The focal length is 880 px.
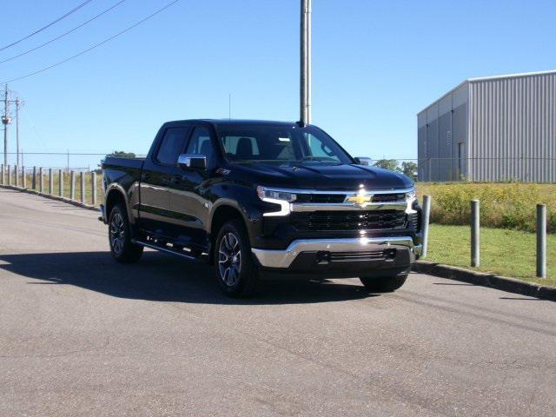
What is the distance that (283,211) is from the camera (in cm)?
862

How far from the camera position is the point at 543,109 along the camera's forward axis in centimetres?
4806

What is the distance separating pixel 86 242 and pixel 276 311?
7.72 m

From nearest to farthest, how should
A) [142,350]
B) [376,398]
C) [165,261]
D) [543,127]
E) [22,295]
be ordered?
1. [376,398]
2. [142,350]
3. [22,295]
4. [165,261]
5. [543,127]

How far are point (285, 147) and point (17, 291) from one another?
346 centimetres

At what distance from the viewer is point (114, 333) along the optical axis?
7.39m

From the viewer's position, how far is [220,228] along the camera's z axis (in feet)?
31.7

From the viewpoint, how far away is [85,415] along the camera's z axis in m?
5.04

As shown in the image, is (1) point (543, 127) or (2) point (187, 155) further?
(1) point (543, 127)

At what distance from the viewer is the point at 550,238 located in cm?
1752

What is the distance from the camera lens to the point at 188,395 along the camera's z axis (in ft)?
17.9

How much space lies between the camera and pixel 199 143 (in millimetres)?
10547

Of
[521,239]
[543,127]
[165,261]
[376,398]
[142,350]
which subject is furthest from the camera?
[543,127]

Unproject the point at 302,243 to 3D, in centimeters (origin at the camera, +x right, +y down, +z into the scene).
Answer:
(24, 34, 855)

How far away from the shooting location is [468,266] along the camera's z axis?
38.0ft

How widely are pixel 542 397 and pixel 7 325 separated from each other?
15.1 feet

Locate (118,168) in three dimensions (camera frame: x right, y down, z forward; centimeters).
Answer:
(-225, -56, 1237)

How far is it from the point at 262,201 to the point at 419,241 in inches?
72.7

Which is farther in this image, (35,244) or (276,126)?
(35,244)

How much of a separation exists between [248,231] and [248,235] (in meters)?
0.07

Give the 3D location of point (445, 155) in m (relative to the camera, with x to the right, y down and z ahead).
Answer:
(11.26, -3.60, 59.06)

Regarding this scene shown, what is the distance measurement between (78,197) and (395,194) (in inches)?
910

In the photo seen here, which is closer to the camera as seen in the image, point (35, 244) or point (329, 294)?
point (329, 294)
